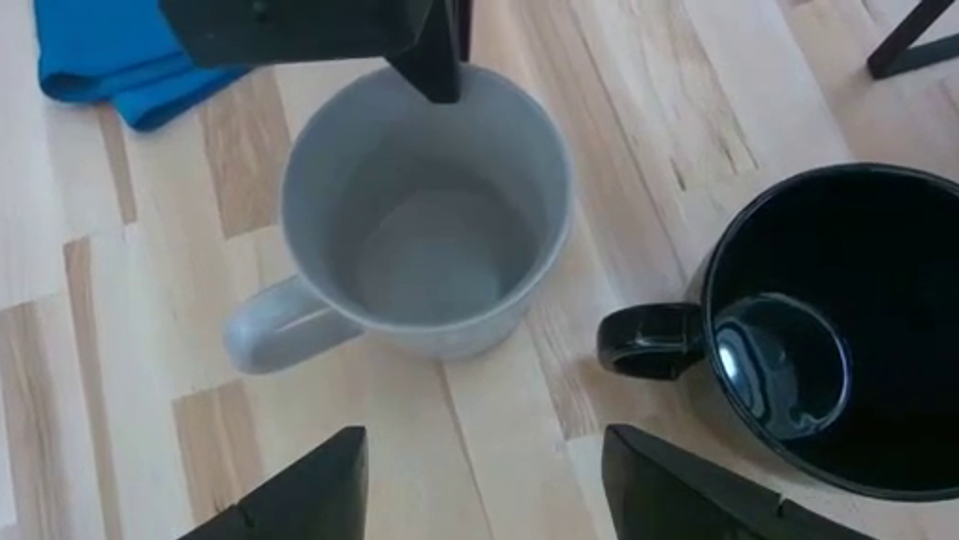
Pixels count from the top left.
The estimated width of the handle is 3.7 cm.
Taking depth into account, the black mug at (848,330) and the handle at (275,330) are 24.1 cm apart.
Of the black mug and the handle, the shallower in depth is the handle.
